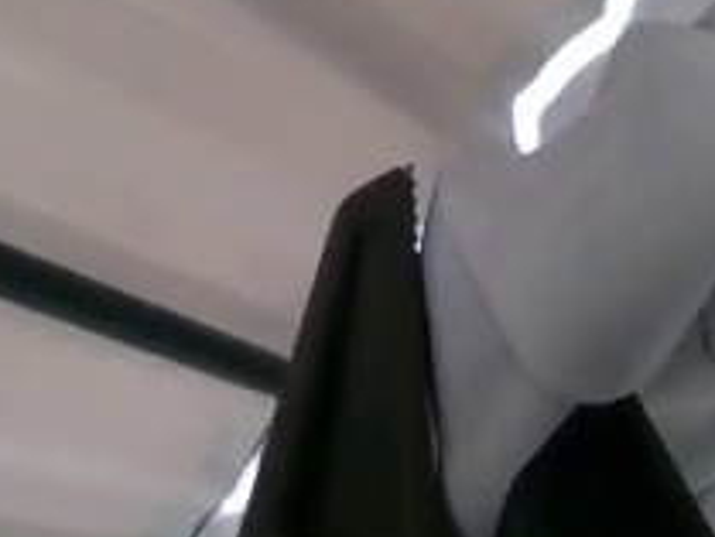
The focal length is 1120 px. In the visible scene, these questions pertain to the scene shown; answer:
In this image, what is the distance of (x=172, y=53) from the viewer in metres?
1.19

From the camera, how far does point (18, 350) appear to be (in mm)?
1270

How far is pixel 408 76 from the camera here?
1364 millimetres

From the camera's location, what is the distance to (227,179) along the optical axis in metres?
1.32

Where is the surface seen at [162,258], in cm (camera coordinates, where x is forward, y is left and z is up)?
(135.5, 23.7, 1.3)

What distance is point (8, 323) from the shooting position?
1.21m

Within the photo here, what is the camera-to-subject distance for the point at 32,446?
1.38 meters

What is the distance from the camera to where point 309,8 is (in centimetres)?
123.5

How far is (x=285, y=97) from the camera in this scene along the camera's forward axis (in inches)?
50.68

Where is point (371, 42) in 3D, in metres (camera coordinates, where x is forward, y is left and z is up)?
(1.309, -0.018, 0.268)

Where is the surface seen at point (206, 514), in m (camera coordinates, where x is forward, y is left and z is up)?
(1.624, 0.218, -0.359)

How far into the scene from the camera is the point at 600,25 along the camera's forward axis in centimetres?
143.3
